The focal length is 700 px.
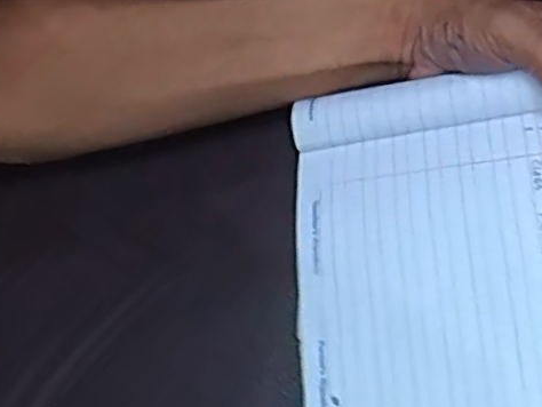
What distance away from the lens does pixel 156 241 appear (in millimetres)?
374

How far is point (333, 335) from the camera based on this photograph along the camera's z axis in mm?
330

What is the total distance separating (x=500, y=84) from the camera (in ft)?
1.031

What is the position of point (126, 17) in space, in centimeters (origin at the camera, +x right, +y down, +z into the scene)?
(-6.9, -9.1, 34.5)

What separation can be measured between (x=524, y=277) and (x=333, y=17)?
0.154 m

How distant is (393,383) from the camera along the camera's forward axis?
0.319 metres

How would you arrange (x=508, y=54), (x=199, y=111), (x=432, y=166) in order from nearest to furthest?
1. (x=508, y=54)
2. (x=432, y=166)
3. (x=199, y=111)

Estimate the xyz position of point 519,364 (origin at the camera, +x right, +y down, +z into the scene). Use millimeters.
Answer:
(108, 69, 302)

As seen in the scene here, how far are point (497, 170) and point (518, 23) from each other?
0.224 feet

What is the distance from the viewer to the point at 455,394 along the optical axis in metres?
0.310

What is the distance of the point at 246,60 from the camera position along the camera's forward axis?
13.77 inches

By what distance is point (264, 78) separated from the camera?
0.352 metres

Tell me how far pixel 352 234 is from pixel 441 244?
1.68 inches

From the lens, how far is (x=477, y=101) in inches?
12.68

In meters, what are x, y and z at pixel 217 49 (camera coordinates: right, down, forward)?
(-0.026, -0.077, 0.350)

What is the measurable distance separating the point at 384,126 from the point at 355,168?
0.085 feet

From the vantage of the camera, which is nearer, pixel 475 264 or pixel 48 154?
pixel 475 264

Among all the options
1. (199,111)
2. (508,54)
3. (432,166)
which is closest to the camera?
(508,54)

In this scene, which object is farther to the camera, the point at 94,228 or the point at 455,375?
the point at 94,228

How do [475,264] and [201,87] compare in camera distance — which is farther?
[201,87]

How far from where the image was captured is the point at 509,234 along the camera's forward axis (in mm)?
308

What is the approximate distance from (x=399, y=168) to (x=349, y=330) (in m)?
0.079

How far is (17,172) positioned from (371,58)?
191 millimetres
